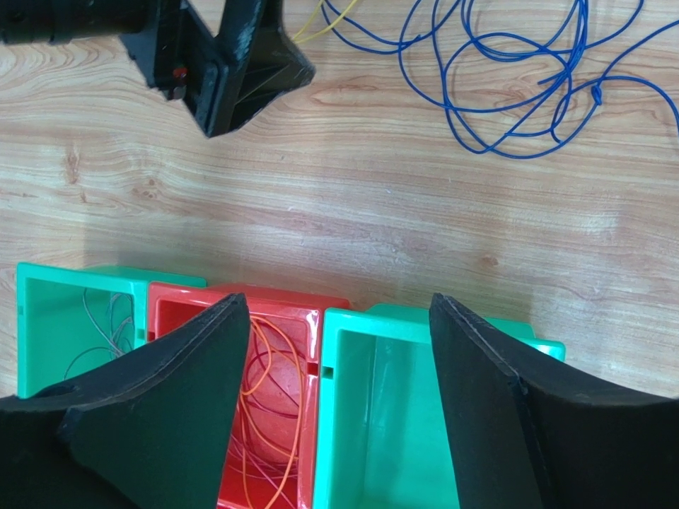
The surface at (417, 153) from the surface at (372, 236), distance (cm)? 6.4 cm
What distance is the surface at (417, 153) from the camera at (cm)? 30.4 cm
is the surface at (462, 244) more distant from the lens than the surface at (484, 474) yes
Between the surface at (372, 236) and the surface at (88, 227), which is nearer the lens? the surface at (372, 236)
